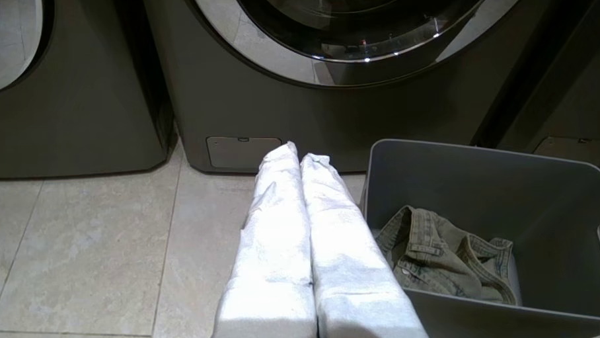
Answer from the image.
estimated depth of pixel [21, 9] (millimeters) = 612
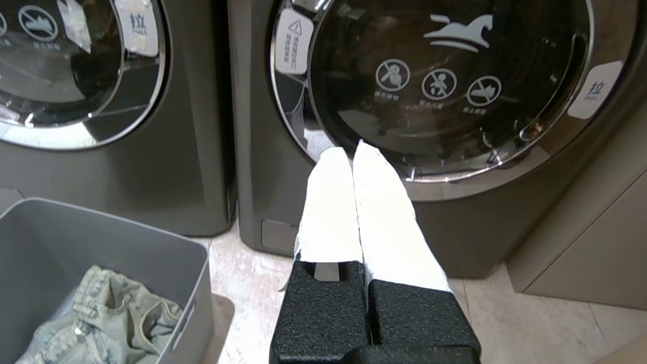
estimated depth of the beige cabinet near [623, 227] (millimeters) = 814
